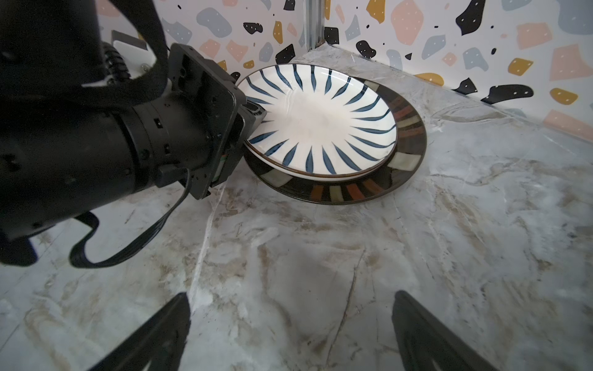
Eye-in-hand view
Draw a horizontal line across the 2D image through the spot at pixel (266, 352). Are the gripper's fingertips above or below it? above
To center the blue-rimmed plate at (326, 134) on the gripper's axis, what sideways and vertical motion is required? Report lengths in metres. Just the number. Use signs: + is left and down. (-0.043, -0.026)
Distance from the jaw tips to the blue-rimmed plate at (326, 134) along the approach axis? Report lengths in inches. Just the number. 7.1
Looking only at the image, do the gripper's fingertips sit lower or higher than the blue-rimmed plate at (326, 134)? lower
